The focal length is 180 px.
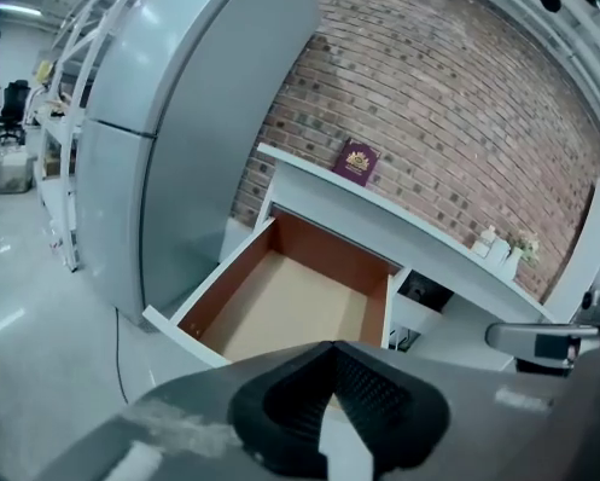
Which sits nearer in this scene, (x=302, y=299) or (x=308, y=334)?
(x=308, y=334)

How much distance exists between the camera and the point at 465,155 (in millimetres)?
608

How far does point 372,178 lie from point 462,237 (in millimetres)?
559

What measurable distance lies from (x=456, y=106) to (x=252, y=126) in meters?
0.954

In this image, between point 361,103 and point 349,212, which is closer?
point 349,212

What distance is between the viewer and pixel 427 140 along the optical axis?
2.133 ft

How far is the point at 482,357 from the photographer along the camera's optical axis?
0.393 metres

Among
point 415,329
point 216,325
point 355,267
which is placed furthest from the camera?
point 415,329

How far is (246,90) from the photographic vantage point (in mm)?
550

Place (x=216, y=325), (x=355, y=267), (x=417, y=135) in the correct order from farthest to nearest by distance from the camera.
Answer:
(x=417, y=135)
(x=355, y=267)
(x=216, y=325)

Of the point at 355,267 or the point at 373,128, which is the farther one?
the point at 373,128

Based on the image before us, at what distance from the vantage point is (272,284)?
0.385 meters

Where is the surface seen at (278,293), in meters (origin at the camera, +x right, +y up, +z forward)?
(-0.047, -0.110, 0.375)

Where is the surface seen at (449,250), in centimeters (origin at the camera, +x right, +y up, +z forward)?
(29.3, -1.9, 28.7)

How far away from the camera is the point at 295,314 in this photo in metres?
0.350

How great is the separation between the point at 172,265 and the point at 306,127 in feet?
2.685

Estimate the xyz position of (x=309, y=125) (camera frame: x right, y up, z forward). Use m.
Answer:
(0.032, 0.539, 0.774)

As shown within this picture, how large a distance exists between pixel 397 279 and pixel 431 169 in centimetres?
67.8

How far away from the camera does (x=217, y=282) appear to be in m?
0.271

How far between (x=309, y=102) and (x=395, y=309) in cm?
106.3

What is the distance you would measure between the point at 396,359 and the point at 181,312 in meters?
0.253

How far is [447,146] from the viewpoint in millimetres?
628

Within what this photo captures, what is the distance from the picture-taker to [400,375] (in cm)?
5.8
